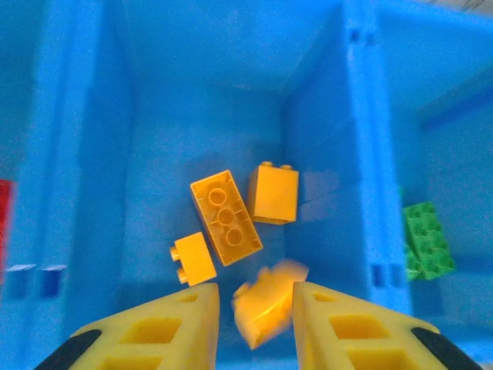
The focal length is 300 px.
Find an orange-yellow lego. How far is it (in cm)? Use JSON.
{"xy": [219, 204], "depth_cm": 22.1}
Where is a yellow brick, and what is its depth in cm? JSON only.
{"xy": [273, 186], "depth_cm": 22.5}
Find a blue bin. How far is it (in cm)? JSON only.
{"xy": [162, 95], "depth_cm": 25.1}
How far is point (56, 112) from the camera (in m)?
0.127
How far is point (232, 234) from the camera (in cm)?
22.2
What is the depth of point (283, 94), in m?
0.277
